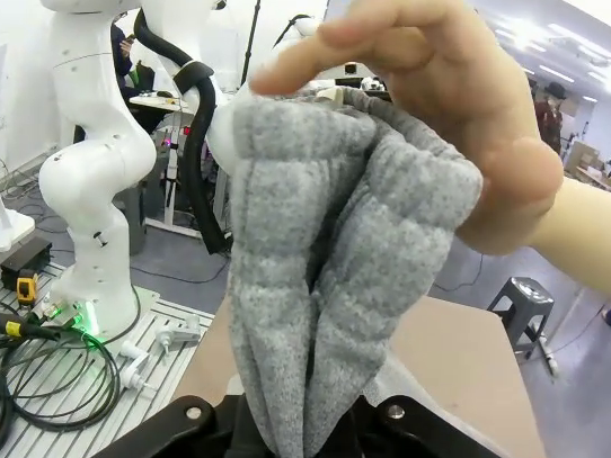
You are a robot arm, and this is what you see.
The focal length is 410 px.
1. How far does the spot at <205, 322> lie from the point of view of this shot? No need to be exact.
34 inches.
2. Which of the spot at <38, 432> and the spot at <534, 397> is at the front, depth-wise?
The spot at <38, 432>.
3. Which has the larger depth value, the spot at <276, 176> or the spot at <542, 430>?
The spot at <542, 430>.
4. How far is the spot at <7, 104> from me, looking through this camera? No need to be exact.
92 inches.
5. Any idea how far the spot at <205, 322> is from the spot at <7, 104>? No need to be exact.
107 inches.
